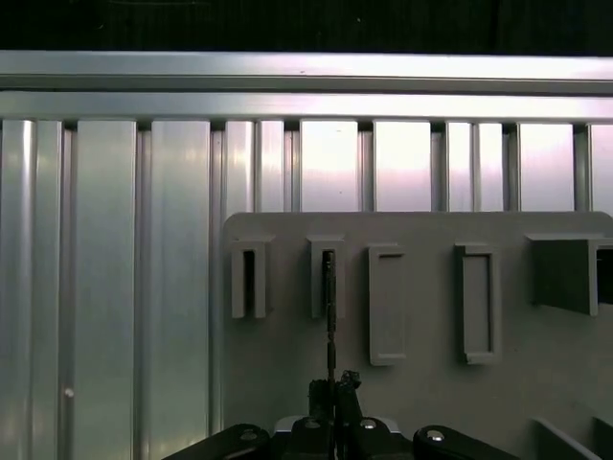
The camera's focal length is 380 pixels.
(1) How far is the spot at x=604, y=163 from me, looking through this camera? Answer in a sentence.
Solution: The distance between the camera and the spot at x=604, y=163 comes out to 0.206 meters.
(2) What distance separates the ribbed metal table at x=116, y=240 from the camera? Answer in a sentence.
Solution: The ribbed metal table at x=116, y=240 has a depth from the camera of 0.198 meters.
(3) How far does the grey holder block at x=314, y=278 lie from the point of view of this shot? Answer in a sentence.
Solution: The distance from the camera to the grey holder block at x=314, y=278 is 0.187 meters.
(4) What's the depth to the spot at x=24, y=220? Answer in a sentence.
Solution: In camera coordinates, the spot at x=24, y=220 has a depth of 0.198 meters.
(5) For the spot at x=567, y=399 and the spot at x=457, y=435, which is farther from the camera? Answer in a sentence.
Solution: For the spot at x=567, y=399 versus the spot at x=457, y=435, the deeper object is the spot at x=567, y=399.
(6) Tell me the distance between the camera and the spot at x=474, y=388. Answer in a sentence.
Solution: Measured from the camera, the spot at x=474, y=388 is 0.196 meters away.
